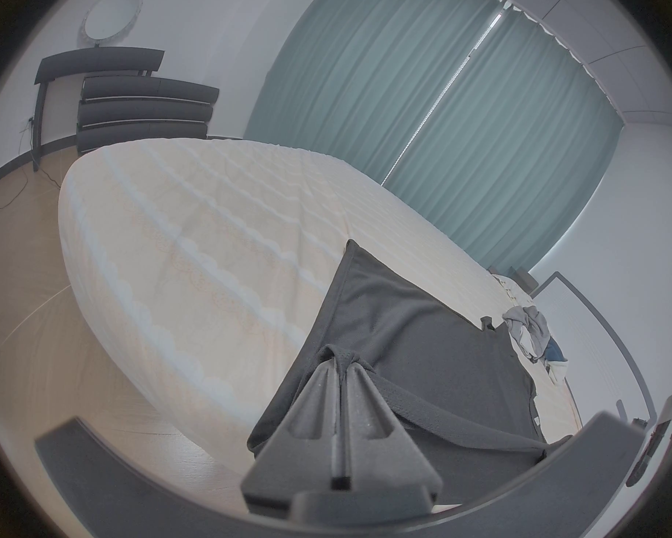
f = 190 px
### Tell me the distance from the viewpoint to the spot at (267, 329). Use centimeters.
~15.5 cm

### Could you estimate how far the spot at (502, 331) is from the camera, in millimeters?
~412 mm

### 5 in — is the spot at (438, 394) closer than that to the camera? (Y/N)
N

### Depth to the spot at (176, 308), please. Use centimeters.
~12.4 cm

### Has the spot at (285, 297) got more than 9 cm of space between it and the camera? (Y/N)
Y

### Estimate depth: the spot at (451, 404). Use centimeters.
~17.1 cm

